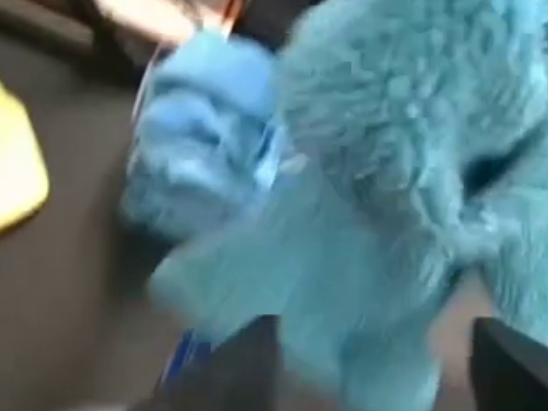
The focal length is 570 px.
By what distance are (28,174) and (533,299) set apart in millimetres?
473

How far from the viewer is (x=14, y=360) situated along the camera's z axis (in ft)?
1.413

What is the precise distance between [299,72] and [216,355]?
1.90 inches

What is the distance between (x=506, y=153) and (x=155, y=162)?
399mm

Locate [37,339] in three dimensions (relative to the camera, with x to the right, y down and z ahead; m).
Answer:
(-0.179, 0.103, 0.446)

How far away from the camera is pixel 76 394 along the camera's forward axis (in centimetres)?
43.5

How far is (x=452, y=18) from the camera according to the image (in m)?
0.089

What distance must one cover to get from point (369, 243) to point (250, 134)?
1.304ft

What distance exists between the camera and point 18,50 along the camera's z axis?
0.601 m

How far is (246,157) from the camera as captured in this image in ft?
1.611

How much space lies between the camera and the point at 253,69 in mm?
524

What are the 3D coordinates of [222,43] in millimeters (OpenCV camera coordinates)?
(-44, -143, 522)

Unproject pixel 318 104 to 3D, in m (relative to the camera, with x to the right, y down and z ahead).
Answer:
(0.008, -0.017, 0.097)

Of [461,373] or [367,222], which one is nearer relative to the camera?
[367,222]

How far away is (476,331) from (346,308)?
2.8 cm

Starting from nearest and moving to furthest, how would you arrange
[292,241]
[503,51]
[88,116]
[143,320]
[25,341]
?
1. [503,51]
2. [292,241]
3. [25,341]
4. [143,320]
5. [88,116]

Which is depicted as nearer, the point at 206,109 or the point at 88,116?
the point at 206,109

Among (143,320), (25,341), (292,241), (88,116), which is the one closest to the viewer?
(292,241)

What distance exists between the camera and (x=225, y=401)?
70 millimetres

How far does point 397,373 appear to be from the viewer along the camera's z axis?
0.114 m

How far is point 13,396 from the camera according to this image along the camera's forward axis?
0.416 metres

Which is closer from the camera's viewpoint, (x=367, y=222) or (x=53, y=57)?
(x=367, y=222)

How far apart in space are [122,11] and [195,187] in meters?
0.307
